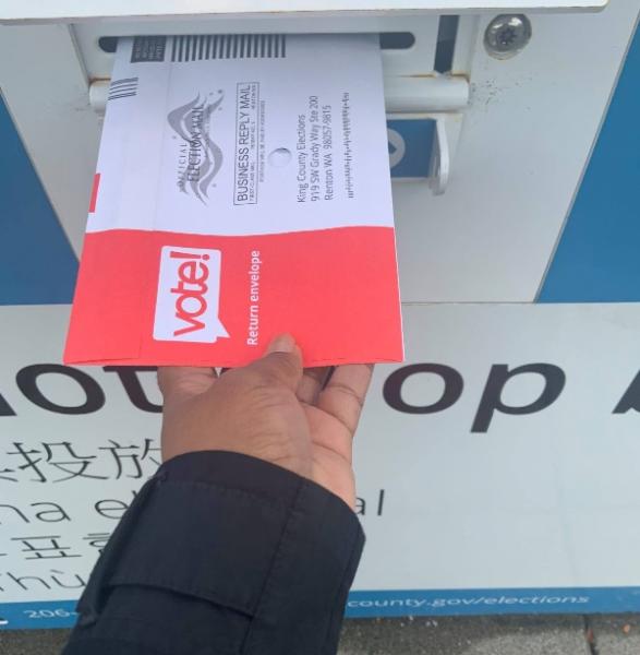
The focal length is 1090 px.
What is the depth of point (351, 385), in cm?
65.5
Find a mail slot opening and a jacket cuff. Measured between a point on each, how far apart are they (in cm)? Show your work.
Mail slot opening: pixel (386, 40), depth ≈ 60.6 cm
Jacket cuff: pixel (238, 545), depth ≈ 56.6 cm
Difference across the image ≈ 28.4 cm
Depth difference = 60.6 - 56.6 = 4.0 cm
Straight-line distance = sqrt(difference across the image^2 + depth difference^2) = sqrt(28.4^2 + 4.0^2) = 28.7 cm
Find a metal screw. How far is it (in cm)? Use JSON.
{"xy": [507, 35], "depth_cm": 56.8}
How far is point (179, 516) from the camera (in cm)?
57.0
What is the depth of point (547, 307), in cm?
71.7
